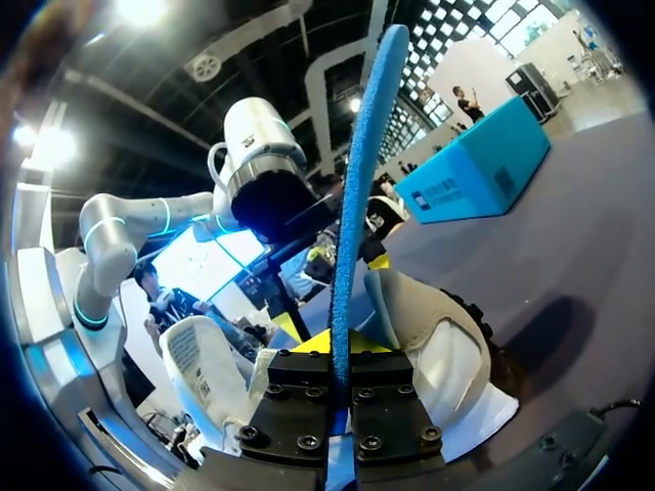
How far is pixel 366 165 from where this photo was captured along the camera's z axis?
65 mm

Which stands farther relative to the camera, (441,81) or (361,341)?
(441,81)

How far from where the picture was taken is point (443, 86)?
4.14 m

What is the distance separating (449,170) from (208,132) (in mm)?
6122

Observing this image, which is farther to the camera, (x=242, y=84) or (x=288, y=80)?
(x=288, y=80)

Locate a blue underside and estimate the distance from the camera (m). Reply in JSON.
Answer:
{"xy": [362, 184], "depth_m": 0.068}

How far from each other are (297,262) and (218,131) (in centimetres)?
453.0

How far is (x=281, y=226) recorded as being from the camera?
20.7 cm

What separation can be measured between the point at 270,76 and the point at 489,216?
6.03 m

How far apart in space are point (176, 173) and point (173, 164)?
1.105 feet

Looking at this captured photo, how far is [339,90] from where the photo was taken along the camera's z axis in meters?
5.58

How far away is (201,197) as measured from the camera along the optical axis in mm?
561

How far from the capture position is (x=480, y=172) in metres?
0.27

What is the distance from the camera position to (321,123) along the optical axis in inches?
254.53

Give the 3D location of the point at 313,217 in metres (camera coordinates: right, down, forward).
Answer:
(-0.028, -0.034, 0.208)

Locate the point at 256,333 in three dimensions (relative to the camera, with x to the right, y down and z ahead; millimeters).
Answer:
(-1422, 1370, 3197)

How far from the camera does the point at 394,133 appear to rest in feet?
22.93

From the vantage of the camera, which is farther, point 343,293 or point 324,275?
point 324,275
